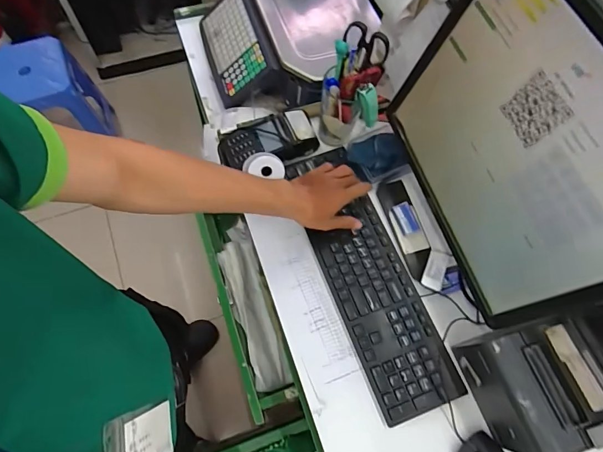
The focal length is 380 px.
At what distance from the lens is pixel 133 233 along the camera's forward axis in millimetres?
1560

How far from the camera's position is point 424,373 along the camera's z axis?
0.570 metres

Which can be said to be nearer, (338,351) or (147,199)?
(147,199)

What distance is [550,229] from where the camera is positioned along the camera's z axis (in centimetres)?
42.7

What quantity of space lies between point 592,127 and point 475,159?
0.461 ft

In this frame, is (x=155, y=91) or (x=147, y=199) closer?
(x=147, y=199)

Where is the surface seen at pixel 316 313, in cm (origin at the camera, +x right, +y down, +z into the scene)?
(2.3, 13.7, 60.9)

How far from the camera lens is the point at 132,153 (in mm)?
366

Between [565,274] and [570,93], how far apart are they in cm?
18.5

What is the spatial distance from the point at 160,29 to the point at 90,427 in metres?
2.003

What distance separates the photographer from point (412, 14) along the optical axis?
60.4cm

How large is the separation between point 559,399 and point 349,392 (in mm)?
257

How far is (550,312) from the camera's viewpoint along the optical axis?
448 millimetres

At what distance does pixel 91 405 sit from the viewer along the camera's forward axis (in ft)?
1.084

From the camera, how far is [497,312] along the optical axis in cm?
51.2

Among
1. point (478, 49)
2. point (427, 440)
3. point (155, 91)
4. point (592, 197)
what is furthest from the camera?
point (155, 91)

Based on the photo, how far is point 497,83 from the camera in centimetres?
44.6

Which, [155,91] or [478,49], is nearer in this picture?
[478,49]

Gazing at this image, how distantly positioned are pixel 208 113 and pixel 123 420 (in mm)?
711

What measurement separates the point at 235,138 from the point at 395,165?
0.286 m

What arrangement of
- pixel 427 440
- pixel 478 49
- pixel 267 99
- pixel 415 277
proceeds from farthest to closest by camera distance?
pixel 267 99, pixel 415 277, pixel 427 440, pixel 478 49

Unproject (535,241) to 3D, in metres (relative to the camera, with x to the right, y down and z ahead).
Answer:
(0.265, 0.016, 0.449)

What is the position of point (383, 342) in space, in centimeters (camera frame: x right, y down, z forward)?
(12.1, 17.3, 58.7)
